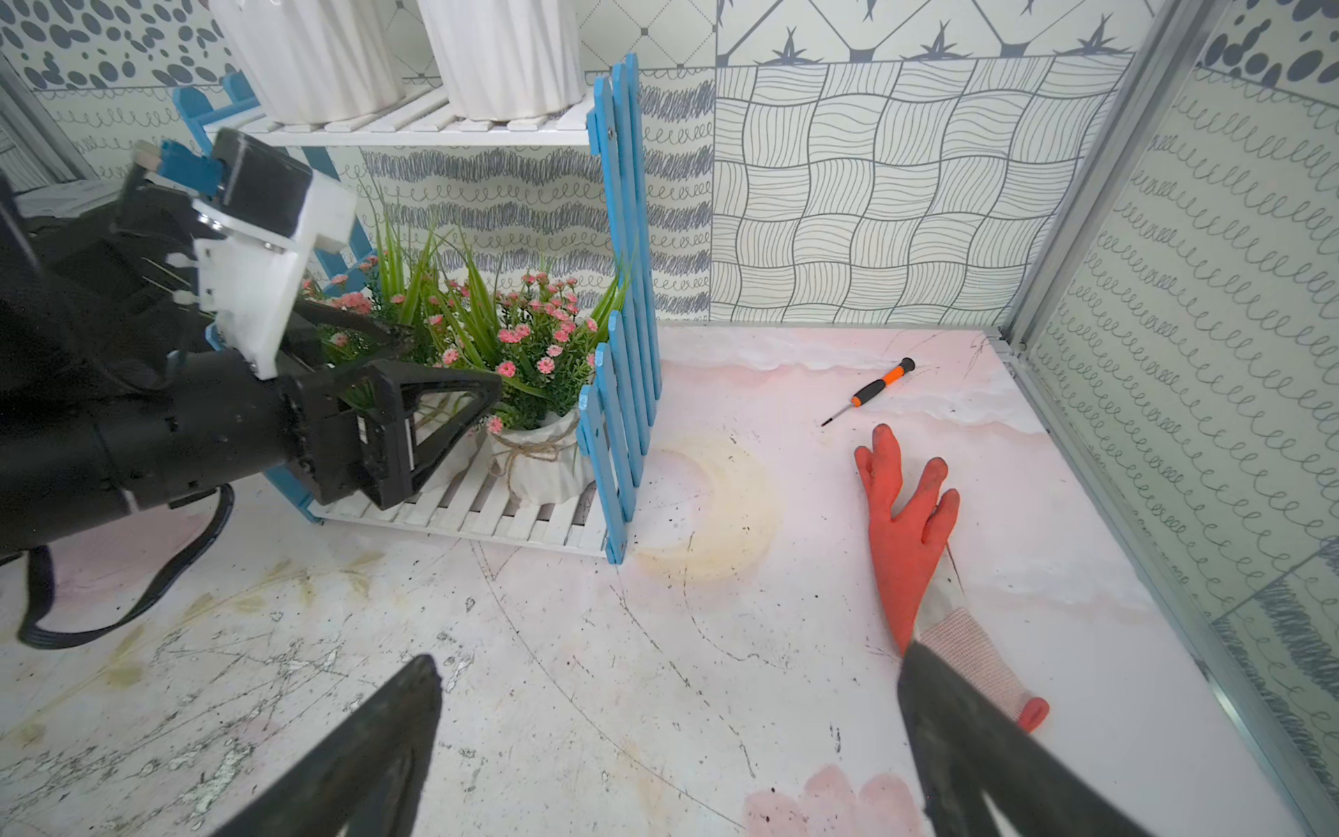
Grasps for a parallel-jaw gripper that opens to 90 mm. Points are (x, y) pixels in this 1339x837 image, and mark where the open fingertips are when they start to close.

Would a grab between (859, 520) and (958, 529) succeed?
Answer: Yes

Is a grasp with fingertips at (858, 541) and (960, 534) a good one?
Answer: Yes

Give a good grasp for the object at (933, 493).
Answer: [[854, 535], [965, 544]]

